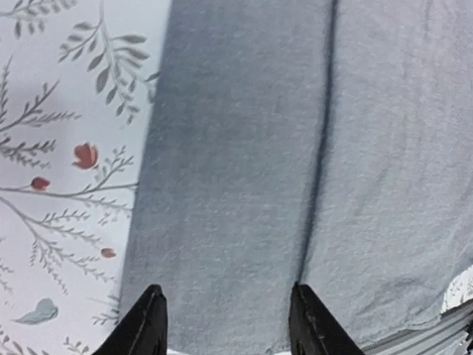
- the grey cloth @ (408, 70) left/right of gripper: Right.
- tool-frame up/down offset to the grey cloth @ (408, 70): 3.1 centimeters up.
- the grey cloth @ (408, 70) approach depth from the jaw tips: 15.1 centimeters.
